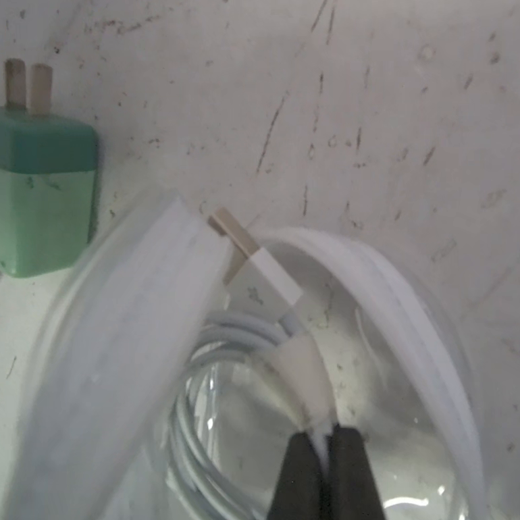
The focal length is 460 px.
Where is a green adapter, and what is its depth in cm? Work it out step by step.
Location: (25, 194)
Endpoints: (23, 65), (23, 277)
Span in pixels = 277 - 65 = 212 px
Actual span: about 6.5 cm
Depth = focal length * actual span / span in pixels = 460 * 6.5 / 212 = 14.1 cm
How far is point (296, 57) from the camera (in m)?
0.117
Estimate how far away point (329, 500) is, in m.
0.080
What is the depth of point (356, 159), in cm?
11.1
